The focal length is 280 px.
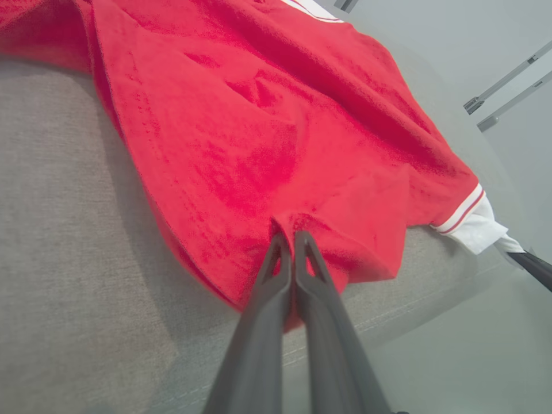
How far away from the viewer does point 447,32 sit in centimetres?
96.3

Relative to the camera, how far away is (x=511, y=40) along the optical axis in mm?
1046

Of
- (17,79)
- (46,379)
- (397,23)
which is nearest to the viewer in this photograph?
(46,379)

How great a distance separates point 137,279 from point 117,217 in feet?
0.115

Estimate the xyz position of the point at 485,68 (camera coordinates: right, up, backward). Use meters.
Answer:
(0.908, 0.605, -1.158)

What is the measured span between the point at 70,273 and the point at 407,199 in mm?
237

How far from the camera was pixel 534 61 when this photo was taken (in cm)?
114.8

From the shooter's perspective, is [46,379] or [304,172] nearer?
[46,379]

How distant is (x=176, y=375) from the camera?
14.7 cm

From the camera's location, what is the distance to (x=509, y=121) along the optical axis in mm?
1292

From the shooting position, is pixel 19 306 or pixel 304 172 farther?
pixel 304 172

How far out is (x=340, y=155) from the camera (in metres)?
0.236

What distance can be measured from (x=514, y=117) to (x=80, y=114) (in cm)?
171.6

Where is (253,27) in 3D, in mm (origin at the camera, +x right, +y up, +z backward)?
(-18, 149, -240)

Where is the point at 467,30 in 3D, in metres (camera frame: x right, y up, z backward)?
(0.691, 0.642, -0.969)

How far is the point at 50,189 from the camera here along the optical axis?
143mm

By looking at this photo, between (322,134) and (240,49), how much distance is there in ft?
0.318

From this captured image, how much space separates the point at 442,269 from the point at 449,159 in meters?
0.124

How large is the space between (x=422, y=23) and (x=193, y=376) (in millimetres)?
1170

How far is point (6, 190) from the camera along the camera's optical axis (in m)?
0.134

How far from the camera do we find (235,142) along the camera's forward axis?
0.186 metres

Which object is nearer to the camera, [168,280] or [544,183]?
[168,280]

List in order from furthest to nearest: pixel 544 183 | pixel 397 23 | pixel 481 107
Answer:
1. pixel 481 107
2. pixel 544 183
3. pixel 397 23
